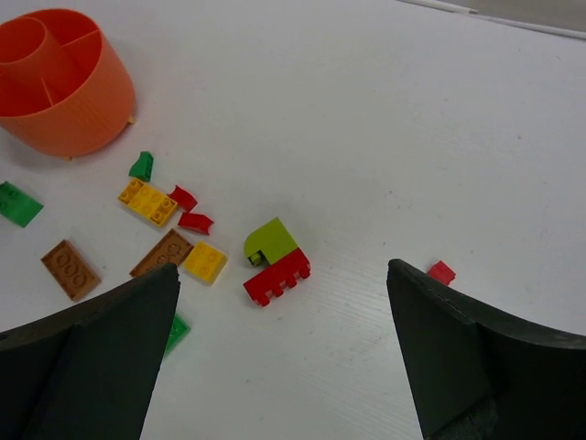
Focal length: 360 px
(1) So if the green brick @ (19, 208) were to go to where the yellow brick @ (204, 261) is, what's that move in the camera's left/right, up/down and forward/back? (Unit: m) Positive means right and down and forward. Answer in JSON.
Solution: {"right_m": 0.217, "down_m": 0.054, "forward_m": -0.039}
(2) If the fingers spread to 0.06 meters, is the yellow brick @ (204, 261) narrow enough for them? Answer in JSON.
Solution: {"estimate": true}
